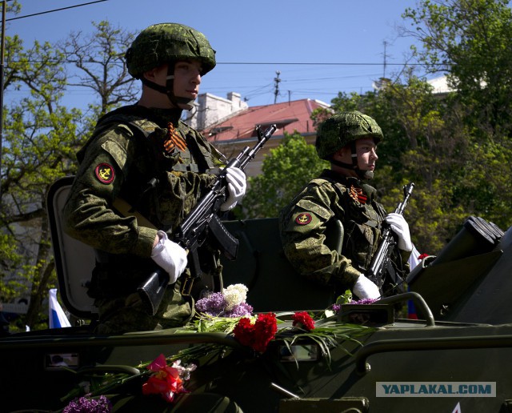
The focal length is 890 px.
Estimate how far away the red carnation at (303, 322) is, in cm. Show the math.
Edge pixels: (292, 323), (315, 323)
True size ≈ 9.1 cm
Size in the image = 315 - 292 = 23 px
Distance from the camera = focal length · true size / size in the image = 890 · 9.1 / 23 = 352.1 cm
